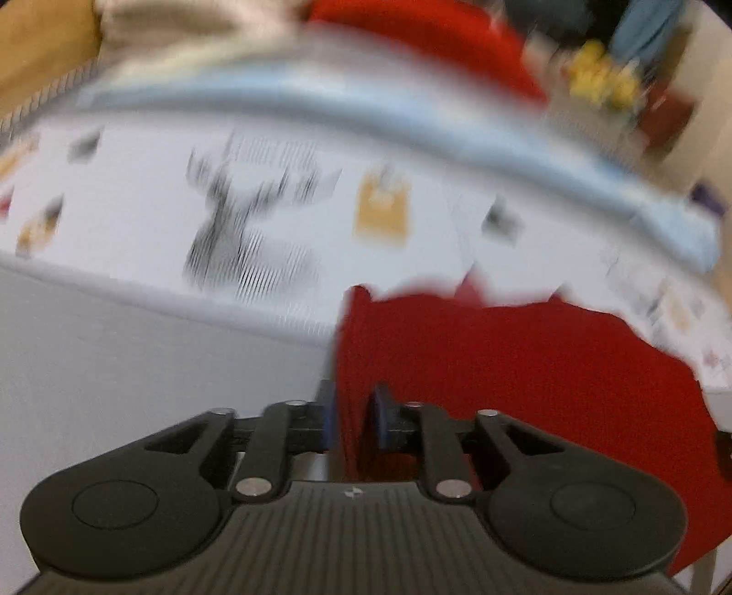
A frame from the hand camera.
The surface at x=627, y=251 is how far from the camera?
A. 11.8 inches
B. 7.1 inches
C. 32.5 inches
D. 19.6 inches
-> D.
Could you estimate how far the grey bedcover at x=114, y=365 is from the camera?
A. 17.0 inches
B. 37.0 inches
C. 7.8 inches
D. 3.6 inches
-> C.
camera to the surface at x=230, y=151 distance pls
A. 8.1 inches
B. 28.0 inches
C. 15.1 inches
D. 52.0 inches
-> C.
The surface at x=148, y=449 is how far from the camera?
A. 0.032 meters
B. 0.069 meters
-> B.
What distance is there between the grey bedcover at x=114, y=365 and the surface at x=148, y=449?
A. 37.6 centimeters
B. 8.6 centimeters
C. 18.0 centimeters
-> C.
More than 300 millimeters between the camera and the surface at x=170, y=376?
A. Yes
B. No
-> B.
